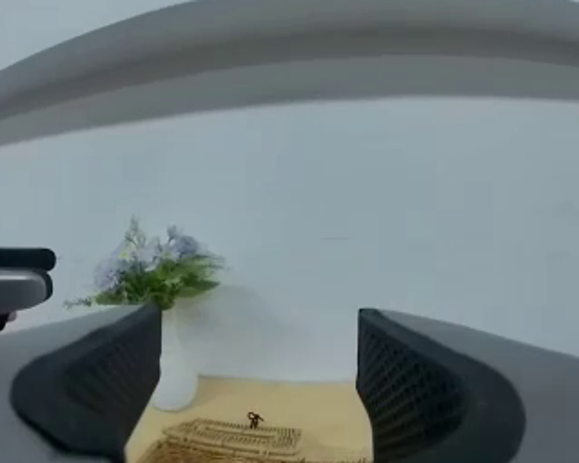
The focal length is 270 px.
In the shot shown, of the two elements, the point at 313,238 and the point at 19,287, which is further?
the point at 313,238

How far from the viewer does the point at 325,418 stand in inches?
17.65

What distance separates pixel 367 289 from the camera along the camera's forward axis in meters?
0.535

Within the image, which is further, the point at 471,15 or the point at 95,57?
the point at 95,57

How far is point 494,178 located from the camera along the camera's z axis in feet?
1.631

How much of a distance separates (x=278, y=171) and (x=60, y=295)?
67.4 cm

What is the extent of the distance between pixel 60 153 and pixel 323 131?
2.282ft

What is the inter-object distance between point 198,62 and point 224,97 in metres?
0.116

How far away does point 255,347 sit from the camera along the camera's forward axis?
56.1 centimetres

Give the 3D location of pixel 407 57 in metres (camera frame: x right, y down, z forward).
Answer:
(0.261, -0.359, 0.490)

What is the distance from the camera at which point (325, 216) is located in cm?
53.1

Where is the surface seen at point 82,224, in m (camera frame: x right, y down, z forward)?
(-0.518, -0.001, 0.583)

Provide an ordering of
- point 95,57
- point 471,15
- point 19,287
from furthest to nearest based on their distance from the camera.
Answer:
point 95,57, point 471,15, point 19,287

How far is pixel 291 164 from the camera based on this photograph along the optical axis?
0.528 meters

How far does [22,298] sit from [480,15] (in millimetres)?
808

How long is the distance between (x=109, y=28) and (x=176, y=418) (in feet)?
2.481

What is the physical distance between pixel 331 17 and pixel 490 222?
1.714 ft

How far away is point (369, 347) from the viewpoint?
93 mm

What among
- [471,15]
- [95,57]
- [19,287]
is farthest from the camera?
[95,57]

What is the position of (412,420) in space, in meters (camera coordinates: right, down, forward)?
(0.034, 0.052, 0.067)

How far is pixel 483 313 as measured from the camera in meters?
0.519

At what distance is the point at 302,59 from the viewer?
508mm

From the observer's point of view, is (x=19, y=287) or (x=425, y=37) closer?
(x=19, y=287)
